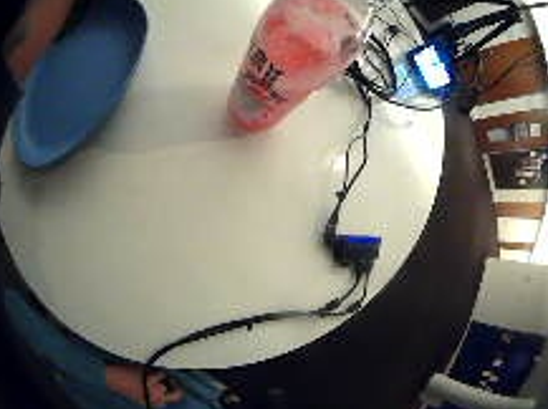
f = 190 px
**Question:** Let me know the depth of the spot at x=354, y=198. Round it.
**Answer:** 29 centimetres

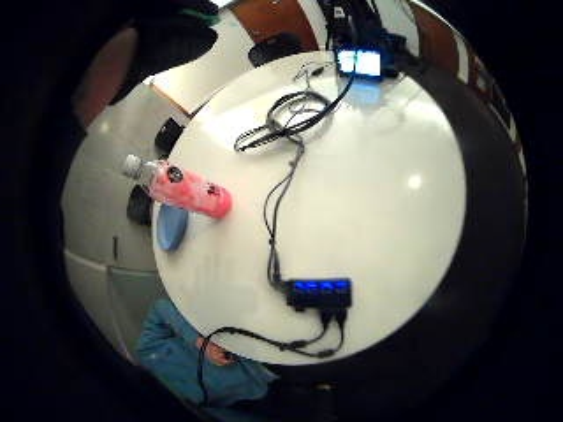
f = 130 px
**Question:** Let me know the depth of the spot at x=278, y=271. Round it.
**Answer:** 18 centimetres

